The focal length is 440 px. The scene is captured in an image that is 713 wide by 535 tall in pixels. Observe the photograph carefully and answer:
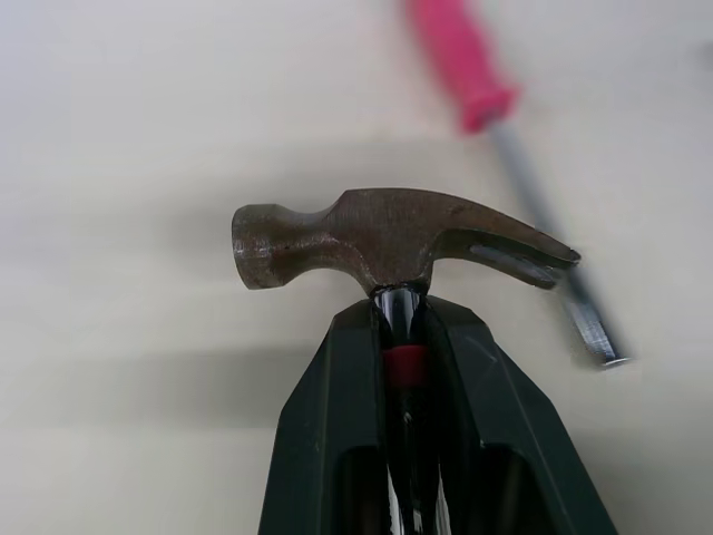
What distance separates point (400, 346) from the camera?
0.086 metres

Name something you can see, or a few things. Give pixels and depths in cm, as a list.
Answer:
- hammer [379, 236]: 9.3 cm

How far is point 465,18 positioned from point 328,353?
0.450 feet

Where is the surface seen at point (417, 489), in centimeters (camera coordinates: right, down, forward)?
(1.0, 3.7, 7.4)

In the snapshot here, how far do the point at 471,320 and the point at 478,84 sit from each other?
0.311 ft

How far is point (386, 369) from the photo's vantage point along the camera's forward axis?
8.3 centimetres

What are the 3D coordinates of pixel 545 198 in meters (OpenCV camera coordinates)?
(0.058, -0.022, 0.135)

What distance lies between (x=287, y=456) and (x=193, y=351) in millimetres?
65

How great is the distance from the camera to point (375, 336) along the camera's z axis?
0.258 ft

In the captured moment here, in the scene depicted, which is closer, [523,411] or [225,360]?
[523,411]

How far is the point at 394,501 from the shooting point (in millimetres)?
74

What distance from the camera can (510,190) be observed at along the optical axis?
137 mm

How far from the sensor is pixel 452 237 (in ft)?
0.307

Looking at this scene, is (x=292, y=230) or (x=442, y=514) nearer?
(x=442, y=514)

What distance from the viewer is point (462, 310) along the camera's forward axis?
0.286ft

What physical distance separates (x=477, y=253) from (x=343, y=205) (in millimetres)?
31

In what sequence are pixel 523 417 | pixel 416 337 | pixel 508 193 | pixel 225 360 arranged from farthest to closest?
1. pixel 508 193
2. pixel 225 360
3. pixel 416 337
4. pixel 523 417

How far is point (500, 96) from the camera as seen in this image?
0.140 meters
